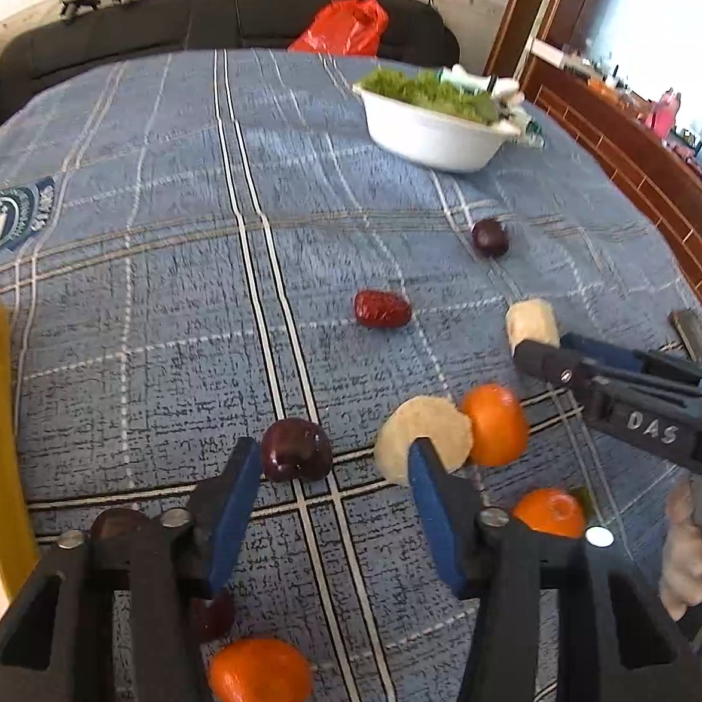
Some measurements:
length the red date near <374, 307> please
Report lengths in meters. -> Around 0.030 m
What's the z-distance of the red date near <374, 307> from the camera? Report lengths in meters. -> Around 0.184 m
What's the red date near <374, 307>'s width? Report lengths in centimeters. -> Around 1.9 cm
